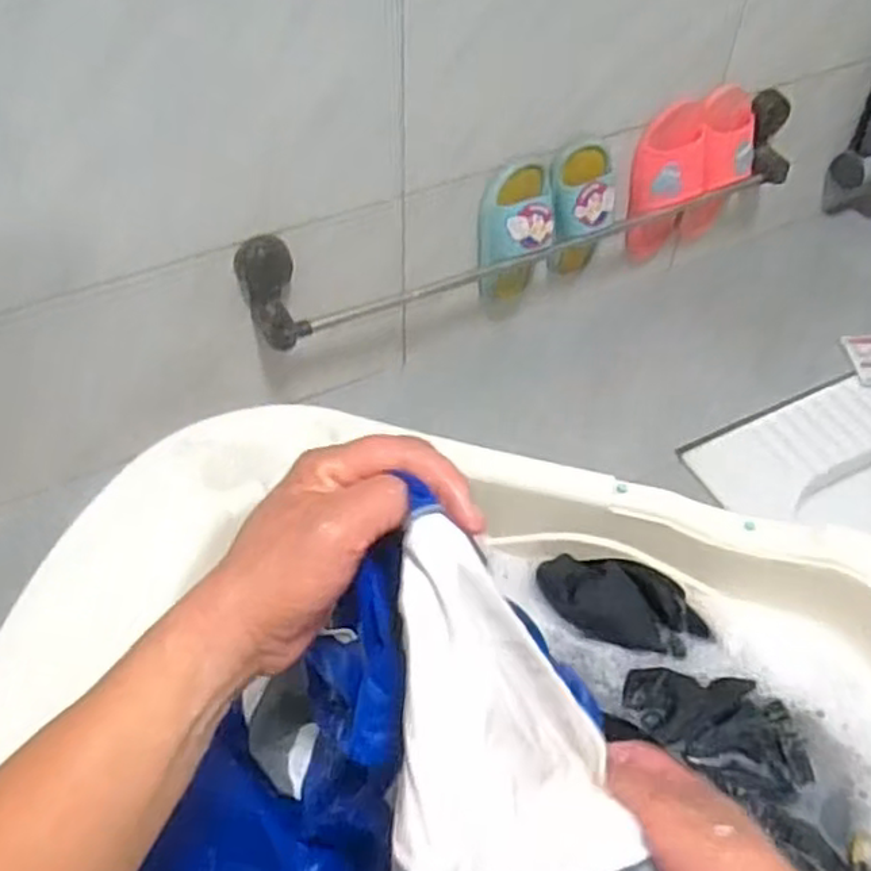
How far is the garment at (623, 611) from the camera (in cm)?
83.3
